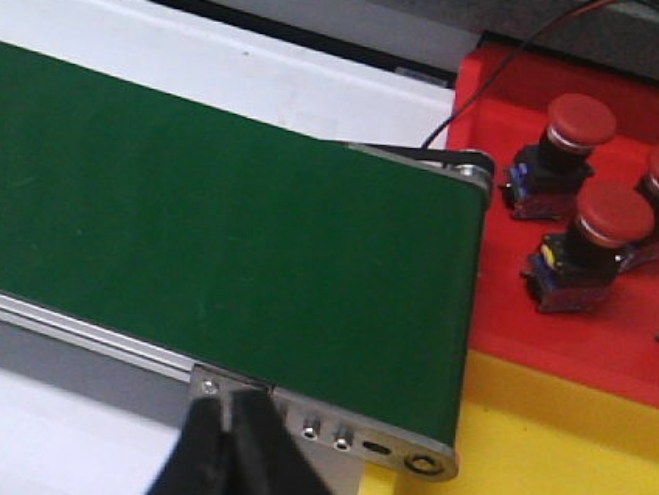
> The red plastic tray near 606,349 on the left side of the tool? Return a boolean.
False
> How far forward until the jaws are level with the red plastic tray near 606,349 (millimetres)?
282 millimeters.
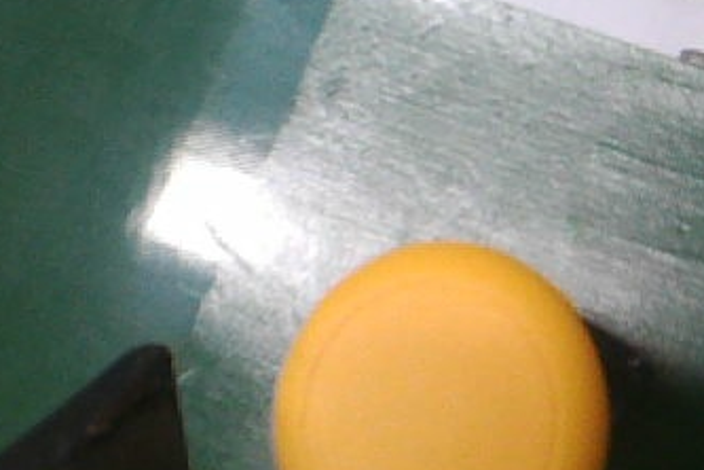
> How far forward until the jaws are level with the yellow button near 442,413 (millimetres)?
5 millimeters.
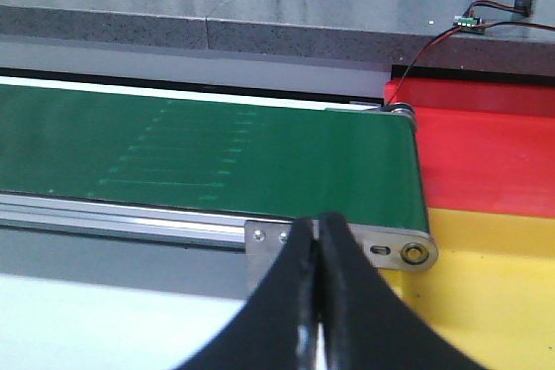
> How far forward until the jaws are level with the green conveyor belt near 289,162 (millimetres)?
217 millimeters.
